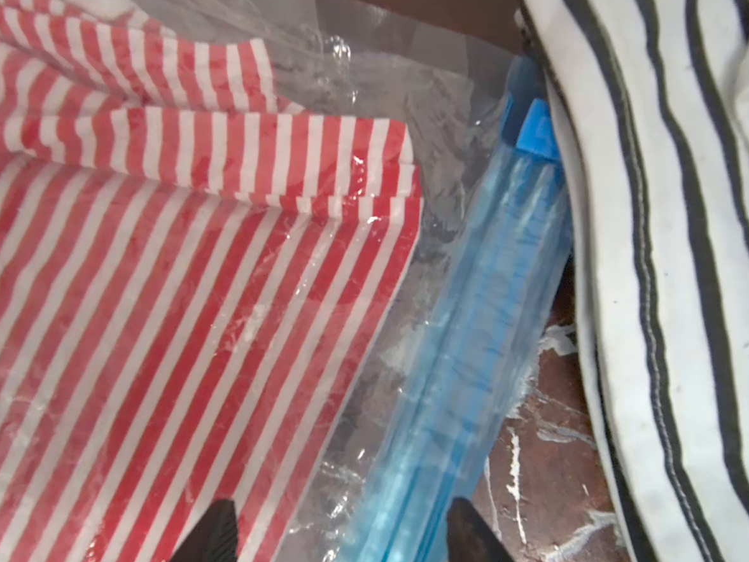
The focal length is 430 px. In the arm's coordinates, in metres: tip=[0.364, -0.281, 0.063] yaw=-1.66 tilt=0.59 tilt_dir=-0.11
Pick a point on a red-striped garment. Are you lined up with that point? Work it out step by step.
Red-striped garment: at (66, 268)
Spot straight below the gripper: (335, 459)
Gap right in the picture ≈ -0.081 m
Gap up in the picture ≈ 0.058 m
Picture right, in the arm's axes = (cos(yaw), sin(yaw)) = (cos(-1.66), sin(-1.66)) = (-0.089, -0.996)
Picture up, in the arm's axes = (-sin(yaw), cos(yaw)) = (0.996, -0.089)
Move = gap right × picture right + gap up × picture up = -0.081 × (-0.089, -0.996) + 0.058 × (0.996, -0.089) = (0.065, 0.076) m
Goal = tip + move = (0.364, -0.281) + (0.065, 0.076) = (0.429, -0.205) m
Distance to move = √(0.065² + 0.076²) = 0.100 m
Lined up (within 0.02 m)? 0.100 ≥ 0.02, so no
